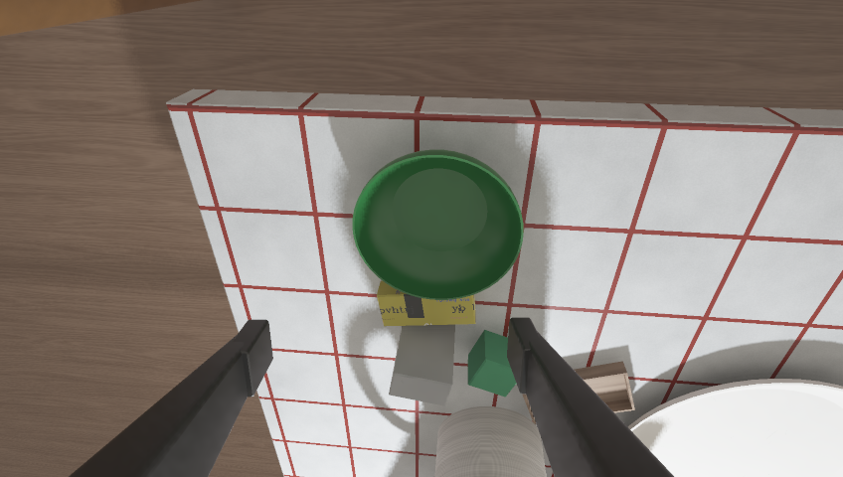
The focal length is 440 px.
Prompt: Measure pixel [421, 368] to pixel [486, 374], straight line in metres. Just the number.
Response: 0.05

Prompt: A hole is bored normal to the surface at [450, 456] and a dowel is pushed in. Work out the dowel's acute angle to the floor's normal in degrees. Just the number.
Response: 90

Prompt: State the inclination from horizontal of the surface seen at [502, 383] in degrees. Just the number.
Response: 0

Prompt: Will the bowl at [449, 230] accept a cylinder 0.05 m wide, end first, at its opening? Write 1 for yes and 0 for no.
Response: 1

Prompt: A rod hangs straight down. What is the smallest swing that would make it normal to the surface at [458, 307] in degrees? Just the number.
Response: 0

